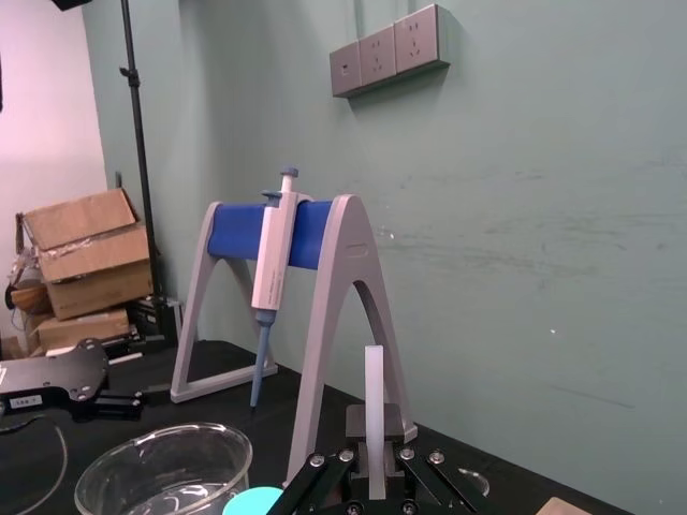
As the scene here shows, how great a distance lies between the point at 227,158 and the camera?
1283mm

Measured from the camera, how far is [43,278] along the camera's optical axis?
1532 mm

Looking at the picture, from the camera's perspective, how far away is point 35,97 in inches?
81.98

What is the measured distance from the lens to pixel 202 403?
1.888 ft

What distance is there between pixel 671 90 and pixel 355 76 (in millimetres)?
506

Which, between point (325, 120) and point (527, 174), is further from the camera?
point (325, 120)

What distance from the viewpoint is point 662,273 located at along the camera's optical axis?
1.721ft

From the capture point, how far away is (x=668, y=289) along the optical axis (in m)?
0.523

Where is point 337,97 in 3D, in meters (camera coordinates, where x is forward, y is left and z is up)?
(0.868, 0.021, 0.345)

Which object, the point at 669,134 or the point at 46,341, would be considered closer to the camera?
the point at 669,134

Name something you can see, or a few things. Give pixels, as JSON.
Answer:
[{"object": "rod", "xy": [374, 402]}]

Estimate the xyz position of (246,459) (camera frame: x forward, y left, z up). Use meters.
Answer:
(0.252, 0.061, -0.117)

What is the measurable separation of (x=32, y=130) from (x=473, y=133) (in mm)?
2310

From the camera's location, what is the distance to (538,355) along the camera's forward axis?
658mm

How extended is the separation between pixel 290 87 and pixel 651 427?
957mm

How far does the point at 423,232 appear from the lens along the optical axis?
78.7cm

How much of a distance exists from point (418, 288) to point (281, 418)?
15.29 inches

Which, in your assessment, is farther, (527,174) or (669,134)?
(527,174)
